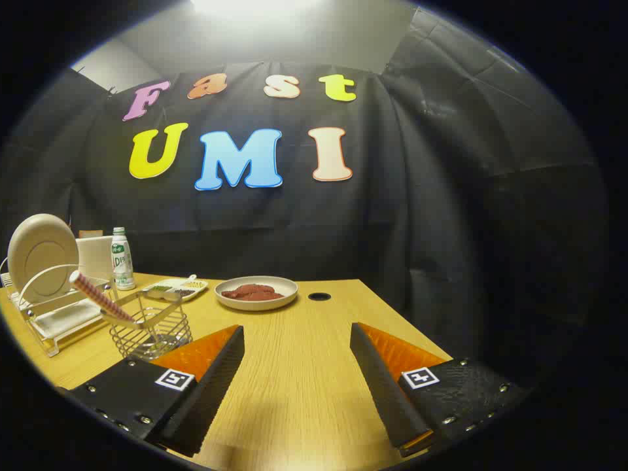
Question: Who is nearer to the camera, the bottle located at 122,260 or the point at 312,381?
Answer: The point at 312,381.

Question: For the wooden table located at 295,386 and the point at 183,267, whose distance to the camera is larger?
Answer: The point at 183,267.

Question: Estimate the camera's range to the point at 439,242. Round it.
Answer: 64 centimeters.

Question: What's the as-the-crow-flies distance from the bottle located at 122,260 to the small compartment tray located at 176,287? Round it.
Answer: 19 centimeters.

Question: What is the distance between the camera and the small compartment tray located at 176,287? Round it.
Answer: 44 centimeters.

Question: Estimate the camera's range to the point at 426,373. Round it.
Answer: 6 centimeters.

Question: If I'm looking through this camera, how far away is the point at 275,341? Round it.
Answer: 27 centimeters.

